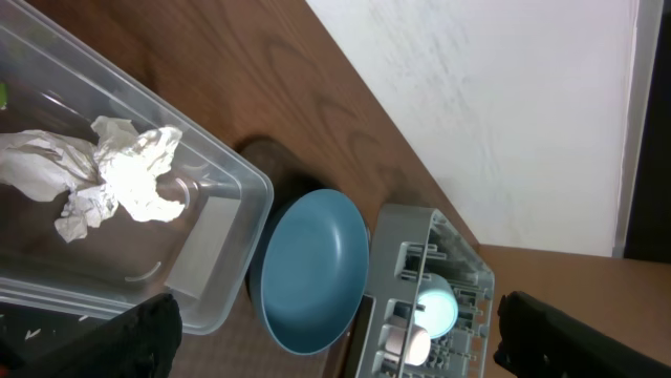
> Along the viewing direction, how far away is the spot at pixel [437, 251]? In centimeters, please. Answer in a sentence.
Seen from the camera, the spot at pixel [437, 251] lies at a depth of 72.2 cm.
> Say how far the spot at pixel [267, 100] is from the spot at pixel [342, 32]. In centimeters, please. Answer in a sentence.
The distance of the spot at pixel [267, 100] from the spot at pixel [342, 32] is about 17.3 cm.
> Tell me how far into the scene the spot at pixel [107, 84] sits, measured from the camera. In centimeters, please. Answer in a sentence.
Seen from the camera, the spot at pixel [107, 84] lies at a depth of 21.2 cm.
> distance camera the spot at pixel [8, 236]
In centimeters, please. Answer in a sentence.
From the viewpoint of this photo, the spot at pixel [8, 236] is 23.5 cm away.
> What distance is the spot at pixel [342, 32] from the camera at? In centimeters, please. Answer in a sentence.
The spot at pixel [342, 32] lies at roughly 49.9 cm from the camera.
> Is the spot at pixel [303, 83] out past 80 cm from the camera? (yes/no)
no
